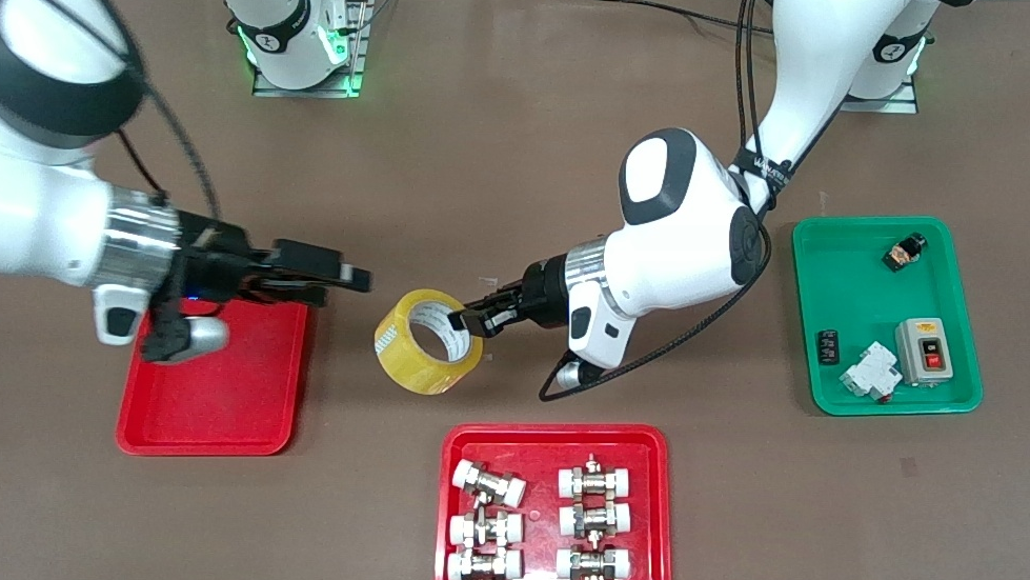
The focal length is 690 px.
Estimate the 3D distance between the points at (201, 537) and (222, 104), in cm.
76.8
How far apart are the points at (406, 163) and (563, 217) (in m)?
0.300
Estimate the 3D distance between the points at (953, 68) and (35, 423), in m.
1.688
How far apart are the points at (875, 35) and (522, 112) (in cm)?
73.1
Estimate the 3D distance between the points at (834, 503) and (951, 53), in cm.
88.4
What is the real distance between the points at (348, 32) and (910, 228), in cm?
108.0
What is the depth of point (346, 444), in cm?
105.9
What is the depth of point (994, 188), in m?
1.199
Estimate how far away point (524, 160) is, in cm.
122.4
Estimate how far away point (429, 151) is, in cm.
123.0
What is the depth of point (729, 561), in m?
1.002
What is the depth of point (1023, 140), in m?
1.230
